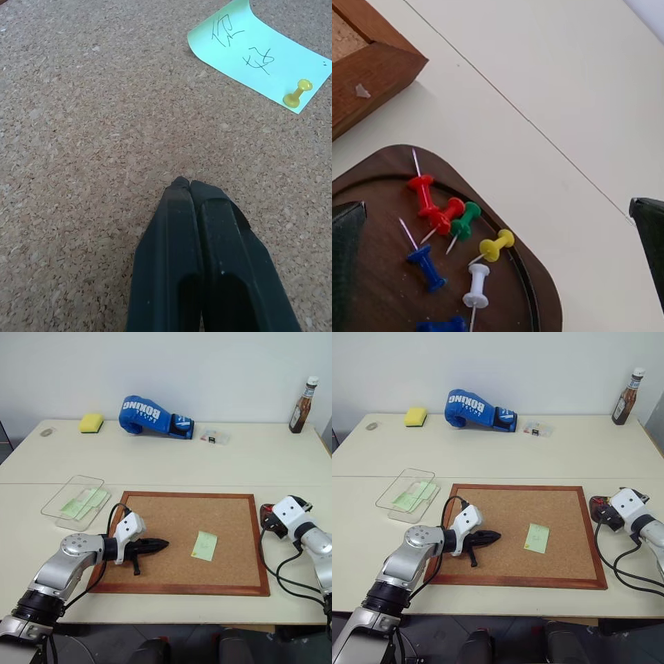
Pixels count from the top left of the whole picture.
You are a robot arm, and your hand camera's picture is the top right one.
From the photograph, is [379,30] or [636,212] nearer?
[636,212]

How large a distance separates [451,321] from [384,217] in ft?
0.158

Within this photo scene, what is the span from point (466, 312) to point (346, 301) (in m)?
0.081

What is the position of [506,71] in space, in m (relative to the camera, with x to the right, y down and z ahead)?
(0.006, -0.069, 0.292)

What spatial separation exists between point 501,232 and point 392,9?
160 mm

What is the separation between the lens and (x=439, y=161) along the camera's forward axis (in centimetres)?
17.8

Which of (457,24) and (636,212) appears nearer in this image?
(636,212)

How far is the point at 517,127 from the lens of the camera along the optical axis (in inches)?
10.27

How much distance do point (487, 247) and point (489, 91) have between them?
125 mm

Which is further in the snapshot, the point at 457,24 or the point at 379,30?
the point at 457,24

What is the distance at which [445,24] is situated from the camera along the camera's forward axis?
272mm

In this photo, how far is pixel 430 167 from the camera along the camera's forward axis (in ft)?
0.564

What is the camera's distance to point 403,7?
0.254 metres

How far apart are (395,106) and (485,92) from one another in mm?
81

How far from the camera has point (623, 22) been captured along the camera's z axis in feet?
1.804

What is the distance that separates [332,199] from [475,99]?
0.445 ft

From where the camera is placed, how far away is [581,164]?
0.946ft

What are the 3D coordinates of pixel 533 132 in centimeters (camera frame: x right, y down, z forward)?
(2.3, -2.2, 27.0)

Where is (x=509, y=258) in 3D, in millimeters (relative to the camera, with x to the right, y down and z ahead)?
(5, 43, 184)

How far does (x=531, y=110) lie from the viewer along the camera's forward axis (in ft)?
0.930

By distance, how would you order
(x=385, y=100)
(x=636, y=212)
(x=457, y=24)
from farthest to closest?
(x=457, y=24) → (x=385, y=100) → (x=636, y=212)

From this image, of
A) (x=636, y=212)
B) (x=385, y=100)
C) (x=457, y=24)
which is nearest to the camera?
(x=636, y=212)

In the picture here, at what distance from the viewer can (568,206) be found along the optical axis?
0.247m
